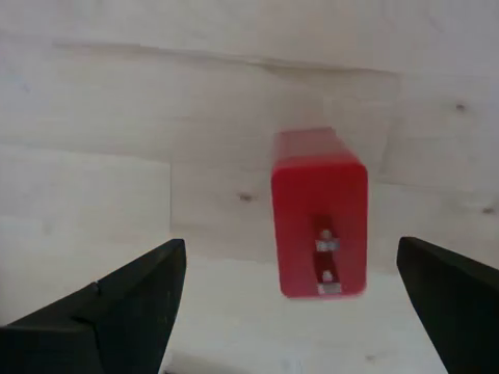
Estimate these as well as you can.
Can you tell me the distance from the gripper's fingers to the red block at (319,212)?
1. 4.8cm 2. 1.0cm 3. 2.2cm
3

